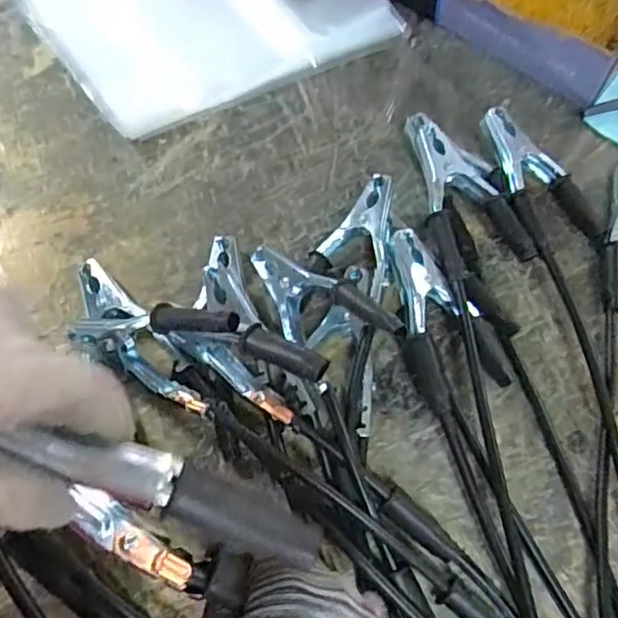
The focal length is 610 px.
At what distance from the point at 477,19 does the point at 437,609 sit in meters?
0.52

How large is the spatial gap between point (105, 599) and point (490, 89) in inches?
21.85

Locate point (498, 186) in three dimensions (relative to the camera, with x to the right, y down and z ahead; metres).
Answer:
(0.164, -0.106, 0.529)

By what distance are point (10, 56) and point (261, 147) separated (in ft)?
0.89

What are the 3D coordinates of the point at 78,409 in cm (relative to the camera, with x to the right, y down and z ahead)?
(-8.0, 3.5, 21.6)

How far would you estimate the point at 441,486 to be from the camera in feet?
1.52

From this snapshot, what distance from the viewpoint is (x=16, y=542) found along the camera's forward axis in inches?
16.03

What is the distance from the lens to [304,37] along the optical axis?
0.62 metres

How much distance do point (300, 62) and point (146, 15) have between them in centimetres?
16.9

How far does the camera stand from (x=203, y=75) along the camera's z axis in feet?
1.99

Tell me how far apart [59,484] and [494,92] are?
1.805 ft

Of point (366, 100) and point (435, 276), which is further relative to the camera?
point (366, 100)

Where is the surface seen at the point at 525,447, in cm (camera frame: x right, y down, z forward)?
(17.0, 10.9, 47.5)

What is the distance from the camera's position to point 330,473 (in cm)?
44.5

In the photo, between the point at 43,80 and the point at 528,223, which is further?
the point at 43,80

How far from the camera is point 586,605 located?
431mm

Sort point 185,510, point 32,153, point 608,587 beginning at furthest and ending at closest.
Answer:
point 32,153, point 608,587, point 185,510

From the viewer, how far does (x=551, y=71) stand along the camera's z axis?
1.896 ft

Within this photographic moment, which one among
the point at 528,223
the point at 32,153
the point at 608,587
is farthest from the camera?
the point at 32,153

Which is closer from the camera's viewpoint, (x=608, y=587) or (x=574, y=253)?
(x=608, y=587)

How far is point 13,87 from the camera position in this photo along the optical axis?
61.0cm

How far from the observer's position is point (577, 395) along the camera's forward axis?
0.49m

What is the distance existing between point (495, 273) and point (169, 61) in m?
0.38
